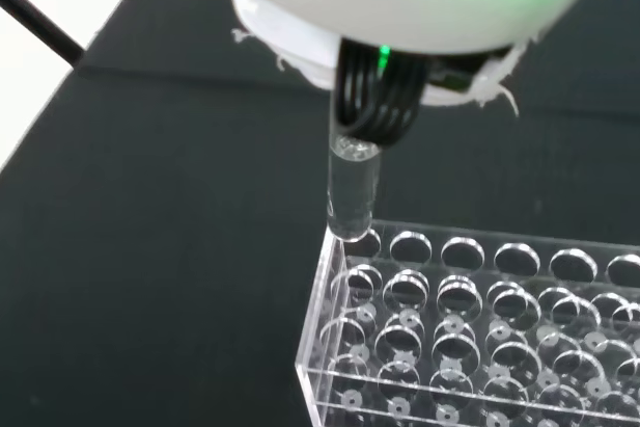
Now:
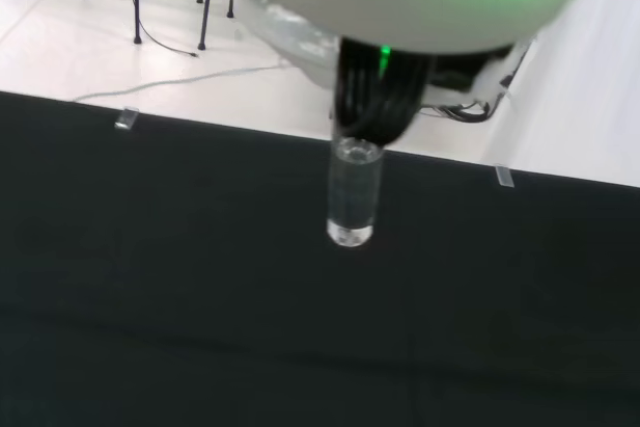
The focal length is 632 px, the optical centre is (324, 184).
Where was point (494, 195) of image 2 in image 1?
out of view
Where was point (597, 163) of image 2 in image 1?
out of view
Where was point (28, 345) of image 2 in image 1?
[540, 143]
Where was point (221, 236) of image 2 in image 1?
out of view
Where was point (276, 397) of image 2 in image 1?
out of view
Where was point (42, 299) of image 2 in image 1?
[531, 92]
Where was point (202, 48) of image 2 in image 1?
out of view
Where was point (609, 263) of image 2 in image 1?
out of view
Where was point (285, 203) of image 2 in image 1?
out of view
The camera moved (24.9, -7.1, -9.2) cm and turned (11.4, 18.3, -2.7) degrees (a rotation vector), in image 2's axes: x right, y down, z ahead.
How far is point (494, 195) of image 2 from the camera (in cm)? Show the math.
Match in image 1: out of view, so can't triangulate
Depth by eye ≈ 81.4 cm
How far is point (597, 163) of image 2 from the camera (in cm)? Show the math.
Match in image 1: out of view, so can't triangulate
Depth by eye ≈ 153.0 cm
